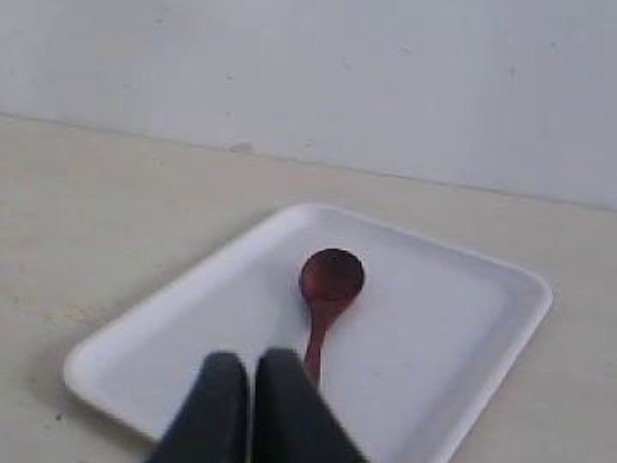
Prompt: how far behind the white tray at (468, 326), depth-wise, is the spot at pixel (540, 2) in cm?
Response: 8.0 cm

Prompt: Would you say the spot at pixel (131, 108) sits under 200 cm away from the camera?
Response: yes

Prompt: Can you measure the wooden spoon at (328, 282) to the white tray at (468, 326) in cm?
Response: 8.8 cm

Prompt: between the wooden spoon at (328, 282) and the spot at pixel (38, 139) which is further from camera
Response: the spot at pixel (38, 139)

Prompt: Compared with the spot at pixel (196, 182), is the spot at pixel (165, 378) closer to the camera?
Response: yes

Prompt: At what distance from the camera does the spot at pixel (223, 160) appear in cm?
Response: 70.9 cm

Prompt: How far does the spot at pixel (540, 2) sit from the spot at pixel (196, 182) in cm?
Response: 28.9 cm

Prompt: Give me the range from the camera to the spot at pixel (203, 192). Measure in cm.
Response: 65.2 cm

